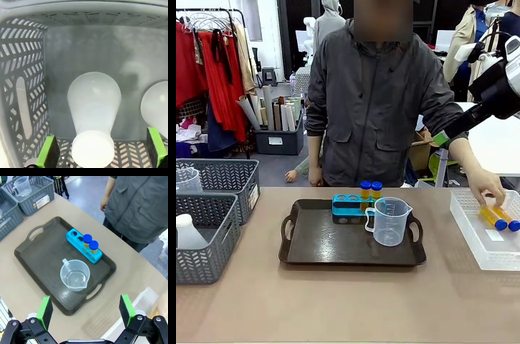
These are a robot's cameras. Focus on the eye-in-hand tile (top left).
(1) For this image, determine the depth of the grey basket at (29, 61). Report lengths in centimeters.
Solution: 20 centimeters
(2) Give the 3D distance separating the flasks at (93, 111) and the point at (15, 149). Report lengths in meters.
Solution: 0.10 meters
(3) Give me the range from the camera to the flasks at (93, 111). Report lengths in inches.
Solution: 7 inches
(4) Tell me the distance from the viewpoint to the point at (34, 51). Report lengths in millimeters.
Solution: 213 millimeters
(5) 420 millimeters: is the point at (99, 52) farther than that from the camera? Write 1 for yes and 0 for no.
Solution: 0
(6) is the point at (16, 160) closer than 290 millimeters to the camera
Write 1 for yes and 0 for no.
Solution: 1
